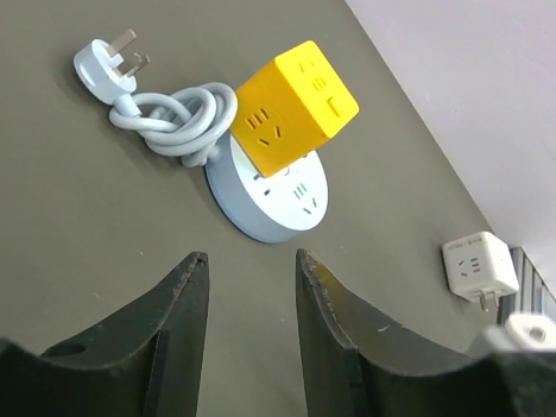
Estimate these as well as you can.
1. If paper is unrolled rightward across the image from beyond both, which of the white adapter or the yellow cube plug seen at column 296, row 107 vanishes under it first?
the yellow cube plug
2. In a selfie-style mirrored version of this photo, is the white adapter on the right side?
no
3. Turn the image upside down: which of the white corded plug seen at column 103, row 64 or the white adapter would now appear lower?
the white corded plug
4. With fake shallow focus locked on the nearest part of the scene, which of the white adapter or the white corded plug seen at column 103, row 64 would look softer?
the white adapter
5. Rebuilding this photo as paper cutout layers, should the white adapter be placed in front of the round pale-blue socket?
no
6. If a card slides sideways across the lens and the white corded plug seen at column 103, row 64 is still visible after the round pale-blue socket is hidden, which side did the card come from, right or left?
right
